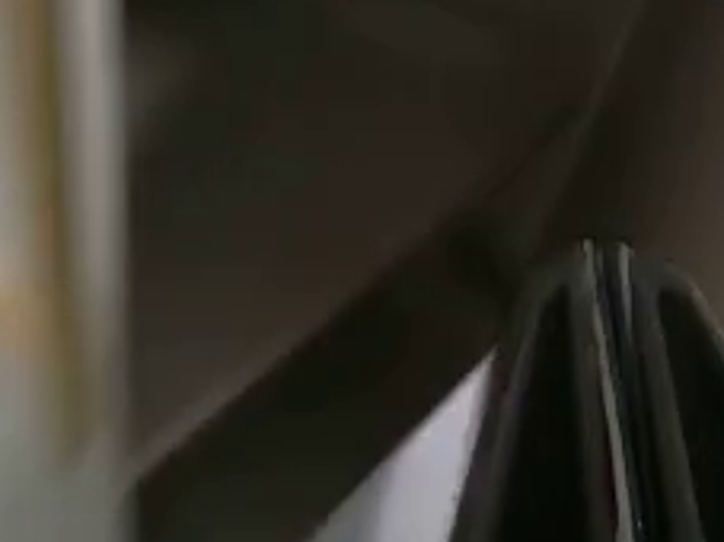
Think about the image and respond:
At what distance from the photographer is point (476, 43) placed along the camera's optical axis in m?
0.63

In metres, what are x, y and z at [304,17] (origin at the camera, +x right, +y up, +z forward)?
(-0.029, 0.142, 0.610)

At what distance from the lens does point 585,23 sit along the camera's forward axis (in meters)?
0.61

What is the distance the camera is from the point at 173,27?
1.920 ft

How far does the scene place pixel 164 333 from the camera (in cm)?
45.0

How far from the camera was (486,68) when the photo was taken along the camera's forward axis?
0.62 meters

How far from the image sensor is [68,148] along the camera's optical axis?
0.20 metres

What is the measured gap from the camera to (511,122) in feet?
1.94

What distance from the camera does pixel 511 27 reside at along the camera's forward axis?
0.63m

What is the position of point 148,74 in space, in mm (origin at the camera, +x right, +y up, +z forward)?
(-104, 98, 555)

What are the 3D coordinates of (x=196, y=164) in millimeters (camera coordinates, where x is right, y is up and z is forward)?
(-76, 50, 519)

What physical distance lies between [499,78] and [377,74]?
0.245ft

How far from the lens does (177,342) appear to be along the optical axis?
447mm
